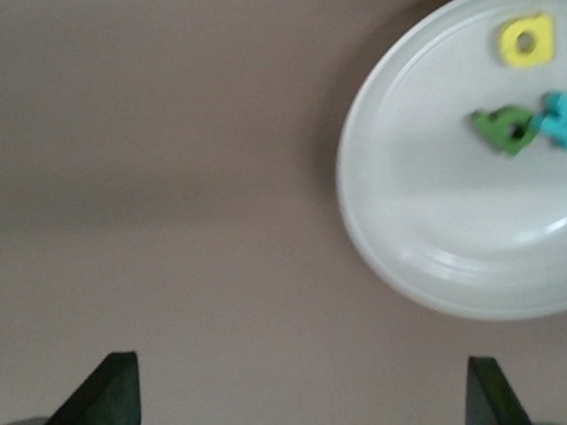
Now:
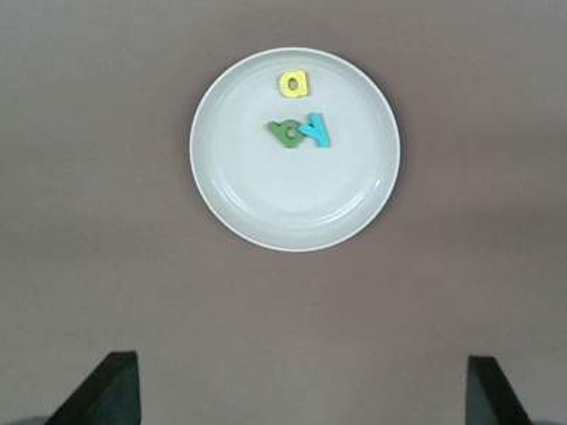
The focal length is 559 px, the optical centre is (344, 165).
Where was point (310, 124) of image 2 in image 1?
[546, 112]
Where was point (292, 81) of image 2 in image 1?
[525, 37]
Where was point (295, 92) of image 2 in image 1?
[528, 57]
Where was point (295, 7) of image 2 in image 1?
out of view
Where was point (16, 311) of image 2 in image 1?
hidden
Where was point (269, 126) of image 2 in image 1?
[472, 118]
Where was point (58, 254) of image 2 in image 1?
[123, 324]
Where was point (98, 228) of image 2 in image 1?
[180, 287]
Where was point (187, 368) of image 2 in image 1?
out of view
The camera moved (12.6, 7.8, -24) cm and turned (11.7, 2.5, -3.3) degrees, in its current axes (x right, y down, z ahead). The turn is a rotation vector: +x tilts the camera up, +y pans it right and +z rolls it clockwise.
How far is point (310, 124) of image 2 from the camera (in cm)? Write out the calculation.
Same point in image 1: (546, 112)
Lens distortion: small
Corrected for the turn = (546, 112) rotated by (-11.7, -2.5, 3.3) degrees = (519, 237)
Shift in x = 519 − 310 = 209 px
Pixels from centre = 519 − 344 = 175 px
Depth = (focal length × move right − pixels from centre × move ahead) / shift = (559 × 12.6 − 175 × (-24)) / 209 = (7043.4 − (-4200)) / 209 = 11243.4 / 209 = 53.8 cm
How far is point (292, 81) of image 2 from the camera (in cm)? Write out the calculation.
Same point in image 1: (525, 37)
Lens distortion: small
Corrected for the turn = (525, 37) rotated by (-11.7, -2.5, 3.3) degrees = (498, 164)
Shift in x = 498 − 292 = 206 px
Pixels from centre = 498 − 344 = 154 px
Depth = (focal length × move right − pixels from centre × move ahead) / shift = (559 × 12.6 − 154 × (-24)) / 206 = (7043.4 − (-3696)) / 206 = 10739.4 / 206 = 52.1 cm
